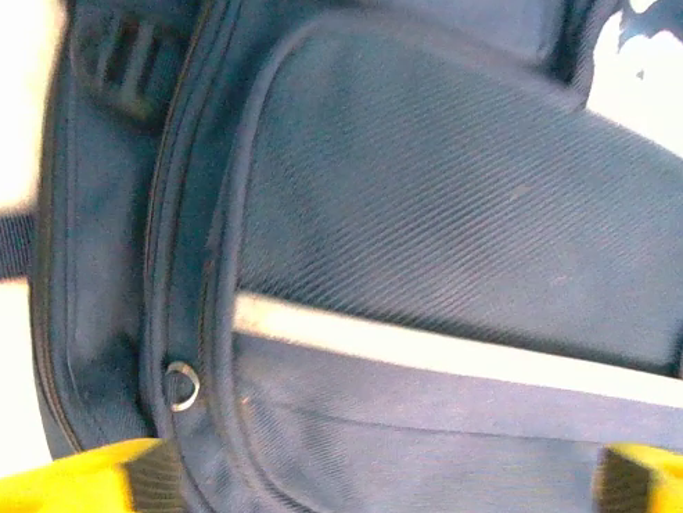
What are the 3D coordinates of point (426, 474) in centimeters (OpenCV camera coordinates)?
(2.5, 6.6, 15.9)

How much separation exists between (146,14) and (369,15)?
0.07 metres

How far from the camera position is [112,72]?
0.599 feet

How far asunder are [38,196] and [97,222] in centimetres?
2.4

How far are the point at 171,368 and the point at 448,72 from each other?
12.3cm

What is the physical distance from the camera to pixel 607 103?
0.22 metres

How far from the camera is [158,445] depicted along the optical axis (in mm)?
91

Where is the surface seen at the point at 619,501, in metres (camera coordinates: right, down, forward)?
(0.045, 0.039, 0.083)

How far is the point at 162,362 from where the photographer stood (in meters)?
0.16

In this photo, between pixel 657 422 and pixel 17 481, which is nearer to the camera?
pixel 17 481

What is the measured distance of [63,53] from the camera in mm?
187

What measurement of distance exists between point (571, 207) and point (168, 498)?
15.1 cm

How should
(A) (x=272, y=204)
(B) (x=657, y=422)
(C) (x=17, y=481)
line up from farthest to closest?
(B) (x=657, y=422)
(A) (x=272, y=204)
(C) (x=17, y=481)

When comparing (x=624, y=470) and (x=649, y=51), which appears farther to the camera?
(x=649, y=51)

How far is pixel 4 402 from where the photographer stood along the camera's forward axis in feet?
0.63

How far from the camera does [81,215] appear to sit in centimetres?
17.9

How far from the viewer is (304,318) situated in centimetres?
14.5

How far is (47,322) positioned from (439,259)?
12.6 centimetres

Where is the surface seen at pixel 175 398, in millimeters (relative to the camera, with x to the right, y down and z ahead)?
(-47, 41, 155)

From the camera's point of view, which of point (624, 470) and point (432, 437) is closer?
point (624, 470)

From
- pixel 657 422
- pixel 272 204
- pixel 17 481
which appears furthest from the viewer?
pixel 657 422

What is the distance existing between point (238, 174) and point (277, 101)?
0.079 feet

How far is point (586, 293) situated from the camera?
0.592 feet
